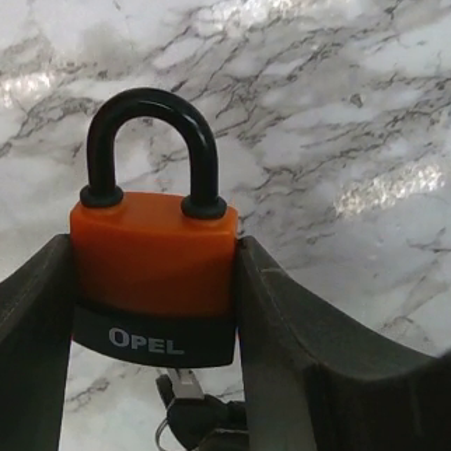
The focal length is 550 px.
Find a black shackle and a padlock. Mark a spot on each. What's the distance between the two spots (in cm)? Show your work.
Black shackle: pixel (143, 101), depth ≈ 12.6 cm
Padlock: pixel (153, 254), depth ≈ 13.3 cm
Gap in the image plane ≈ 3.6 cm
Depth gap = 13.3 - 12.6 = 0.7 cm
Distance = √(gap in the image plane² + depth gap²) = √(3.6² + 0.7²) = 3.7 cm
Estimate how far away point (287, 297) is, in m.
0.10
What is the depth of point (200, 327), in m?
0.14
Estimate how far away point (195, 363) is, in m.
0.15
